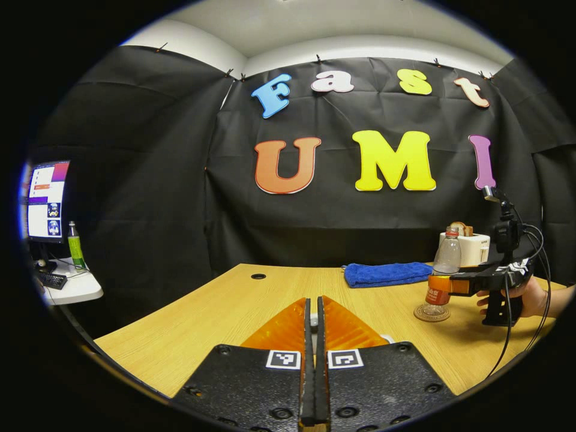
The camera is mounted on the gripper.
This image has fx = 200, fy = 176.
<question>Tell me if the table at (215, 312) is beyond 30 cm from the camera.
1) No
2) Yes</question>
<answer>2</answer>
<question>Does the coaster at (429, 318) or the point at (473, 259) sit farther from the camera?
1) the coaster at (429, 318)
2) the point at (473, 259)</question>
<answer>2</answer>
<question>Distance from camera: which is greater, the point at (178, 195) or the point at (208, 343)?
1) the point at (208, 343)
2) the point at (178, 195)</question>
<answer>2</answer>
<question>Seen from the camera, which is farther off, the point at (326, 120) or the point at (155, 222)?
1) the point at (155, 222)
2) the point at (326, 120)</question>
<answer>2</answer>
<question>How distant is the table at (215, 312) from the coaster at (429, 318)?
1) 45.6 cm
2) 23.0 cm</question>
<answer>1</answer>
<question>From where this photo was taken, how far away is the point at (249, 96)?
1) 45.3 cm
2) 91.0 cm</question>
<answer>2</answer>
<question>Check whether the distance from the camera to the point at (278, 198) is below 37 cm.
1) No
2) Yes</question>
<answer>1</answer>
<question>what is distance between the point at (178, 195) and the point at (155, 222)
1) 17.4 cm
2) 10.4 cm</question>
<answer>1</answer>
